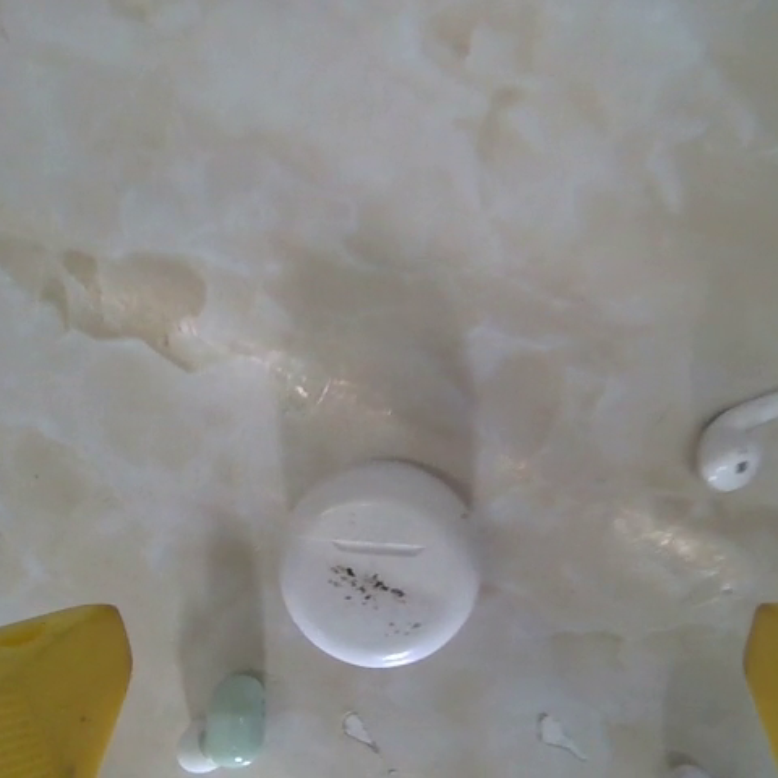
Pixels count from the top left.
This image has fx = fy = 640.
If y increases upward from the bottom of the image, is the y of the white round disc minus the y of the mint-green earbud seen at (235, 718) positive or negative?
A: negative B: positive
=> B
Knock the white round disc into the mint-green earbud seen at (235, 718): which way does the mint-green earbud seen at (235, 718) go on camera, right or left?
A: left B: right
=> A
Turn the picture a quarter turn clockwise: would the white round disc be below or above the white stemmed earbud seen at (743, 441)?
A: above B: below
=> A
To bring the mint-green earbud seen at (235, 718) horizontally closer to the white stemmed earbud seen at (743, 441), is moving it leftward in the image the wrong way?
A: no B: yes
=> B
